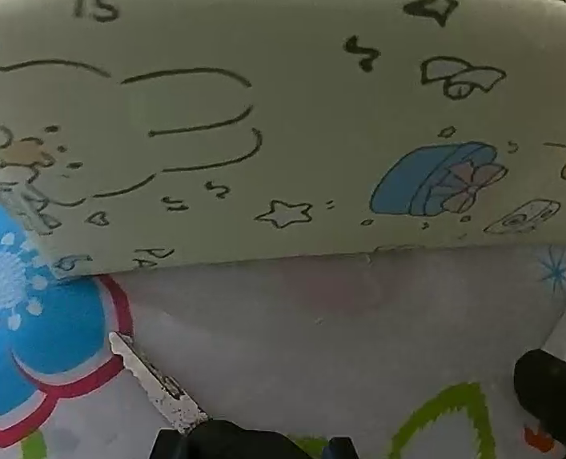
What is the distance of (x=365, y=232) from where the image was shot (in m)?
0.127

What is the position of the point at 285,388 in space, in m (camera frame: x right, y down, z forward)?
(0.001, 0.044, 0.131)

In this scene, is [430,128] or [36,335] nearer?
[430,128]

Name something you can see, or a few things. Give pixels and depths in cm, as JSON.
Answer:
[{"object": "fabric bin", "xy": [325, 121], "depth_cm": 8.4}]

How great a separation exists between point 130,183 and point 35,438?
8.1 cm

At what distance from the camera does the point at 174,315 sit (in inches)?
5.38

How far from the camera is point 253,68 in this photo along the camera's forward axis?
71 millimetres

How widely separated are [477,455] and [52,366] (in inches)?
5.07

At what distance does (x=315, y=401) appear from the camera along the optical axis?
0.130 metres

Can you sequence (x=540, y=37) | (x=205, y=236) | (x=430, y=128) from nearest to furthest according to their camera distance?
(x=540, y=37) → (x=430, y=128) → (x=205, y=236)

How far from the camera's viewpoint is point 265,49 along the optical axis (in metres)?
0.068

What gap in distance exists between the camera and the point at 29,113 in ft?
0.232

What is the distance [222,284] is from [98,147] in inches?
2.73

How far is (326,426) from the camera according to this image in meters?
0.127

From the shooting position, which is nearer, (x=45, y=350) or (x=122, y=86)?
(x=122, y=86)

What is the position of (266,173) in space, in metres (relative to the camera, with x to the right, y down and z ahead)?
(-0.003, -0.011, 0.097)

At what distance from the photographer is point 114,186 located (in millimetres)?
94
